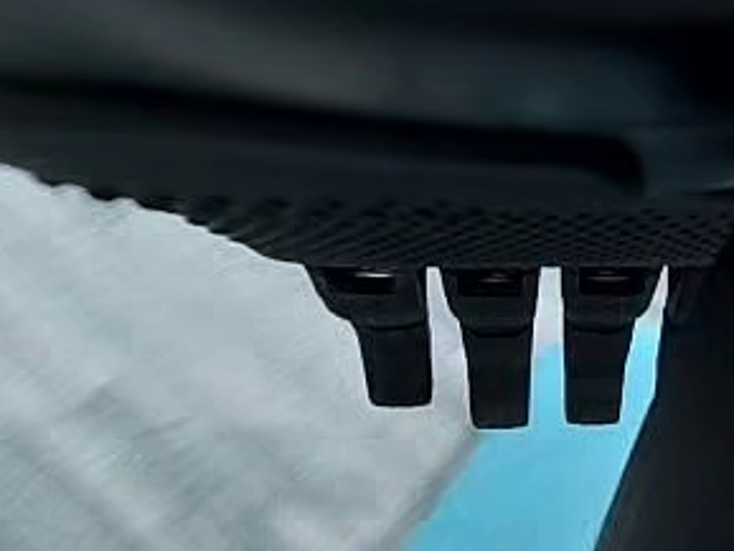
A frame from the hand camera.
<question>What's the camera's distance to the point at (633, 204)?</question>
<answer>About 2.6 in</answer>
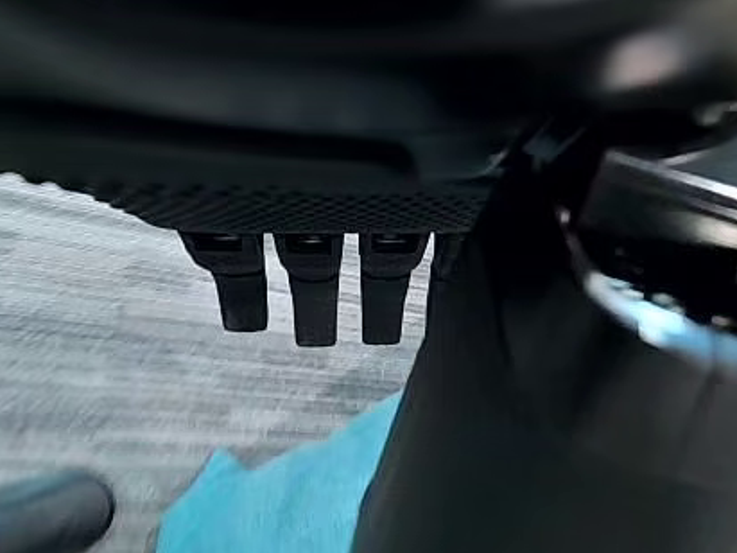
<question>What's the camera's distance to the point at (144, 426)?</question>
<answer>About 22.2 in</answer>
